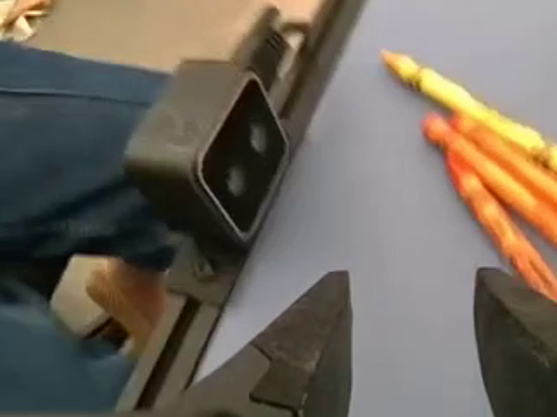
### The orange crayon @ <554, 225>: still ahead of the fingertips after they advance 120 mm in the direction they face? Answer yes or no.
No.

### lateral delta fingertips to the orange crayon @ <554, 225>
About 54 mm to the right, I think.

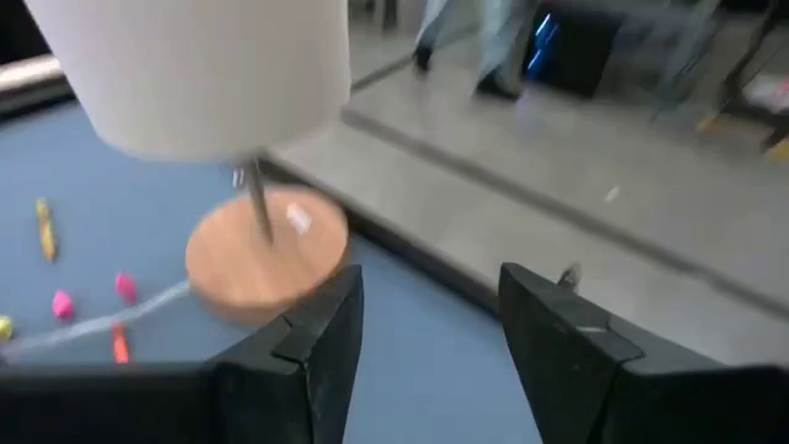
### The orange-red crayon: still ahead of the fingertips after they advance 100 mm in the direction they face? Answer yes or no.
Yes.

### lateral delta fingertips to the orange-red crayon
About 226 mm to the left, I think.

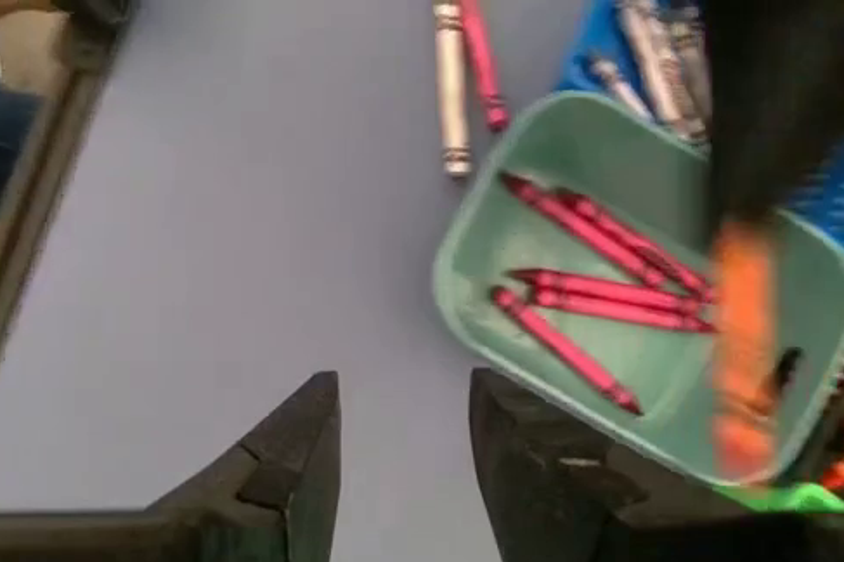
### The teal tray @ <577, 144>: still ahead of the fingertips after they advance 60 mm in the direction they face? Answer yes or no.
Yes.

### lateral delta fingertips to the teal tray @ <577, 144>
About 82 mm to the right, I think.

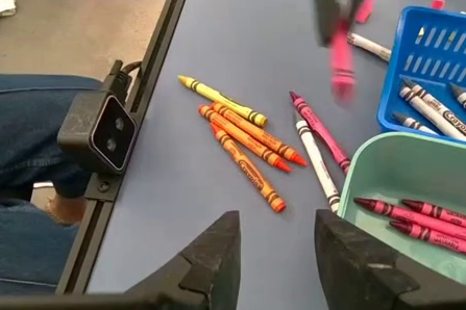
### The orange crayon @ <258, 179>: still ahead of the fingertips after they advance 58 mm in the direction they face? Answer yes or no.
Yes.

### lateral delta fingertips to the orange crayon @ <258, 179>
About 3 mm to the left, I think.

